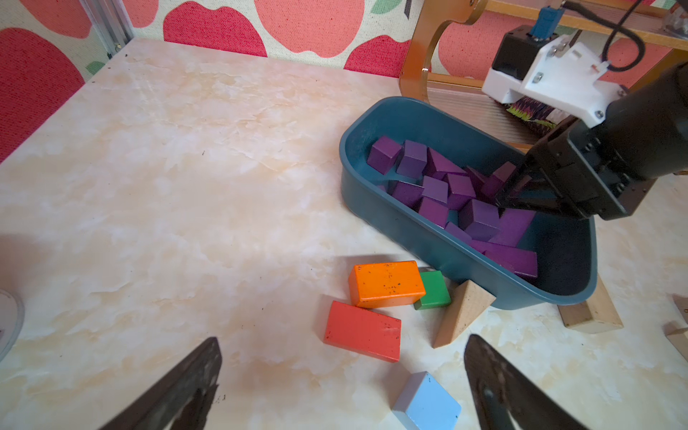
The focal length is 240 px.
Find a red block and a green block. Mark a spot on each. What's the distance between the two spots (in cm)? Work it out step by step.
Red block: pixel (364, 332), depth ≈ 19.2 cm
Green block: pixel (435, 299), depth ≈ 21.5 cm
Difference across the image ≈ 6.8 cm
Depth difference = 21.5 − 19.2 = 2.3 cm
Distance = √(difference across the image² + depth difference²) = √(6.8² + 2.3²) = 7.2 cm
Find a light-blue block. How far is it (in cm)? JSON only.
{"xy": [426, 409], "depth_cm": 15.9}
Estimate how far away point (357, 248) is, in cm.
24.9
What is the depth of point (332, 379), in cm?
18.4
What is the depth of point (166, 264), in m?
0.21
